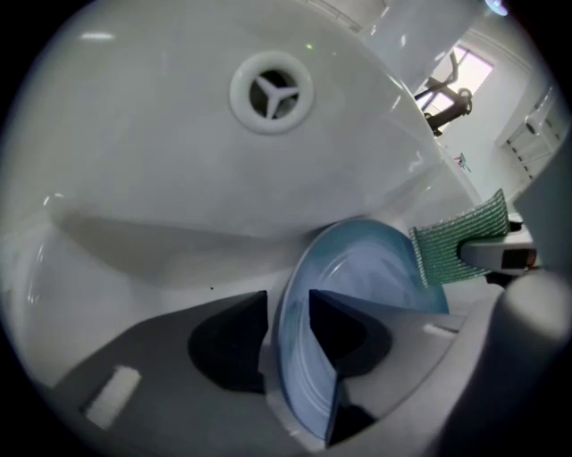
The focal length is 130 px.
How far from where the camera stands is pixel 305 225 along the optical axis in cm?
10.8

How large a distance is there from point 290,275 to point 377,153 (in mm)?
115

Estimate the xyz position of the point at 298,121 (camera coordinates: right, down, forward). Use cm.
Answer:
(0.4, -4.0, 4.3)

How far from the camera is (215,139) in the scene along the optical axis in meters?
0.036

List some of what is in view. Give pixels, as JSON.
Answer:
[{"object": "scrubber", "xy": [456, 245]}]

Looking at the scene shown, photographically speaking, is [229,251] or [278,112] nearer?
[278,112]

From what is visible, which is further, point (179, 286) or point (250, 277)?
point (250, 277)

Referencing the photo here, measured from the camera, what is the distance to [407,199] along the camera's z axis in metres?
0.188

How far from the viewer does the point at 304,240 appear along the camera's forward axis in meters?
0.122

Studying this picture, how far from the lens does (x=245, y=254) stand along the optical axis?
90mm

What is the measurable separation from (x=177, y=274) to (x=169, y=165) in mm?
65

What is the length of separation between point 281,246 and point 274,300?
0.146 feet

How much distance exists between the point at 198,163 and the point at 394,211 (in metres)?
0.271

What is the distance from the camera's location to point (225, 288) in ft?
0.279

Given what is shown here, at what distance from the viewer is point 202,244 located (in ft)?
0.223

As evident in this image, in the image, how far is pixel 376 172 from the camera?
9.4cm

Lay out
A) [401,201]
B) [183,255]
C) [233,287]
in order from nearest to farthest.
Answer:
1. [183,255]
2. [233,287]
3. [401,201]

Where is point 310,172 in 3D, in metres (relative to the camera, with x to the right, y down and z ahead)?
(0.012, -0.029, 0.067)
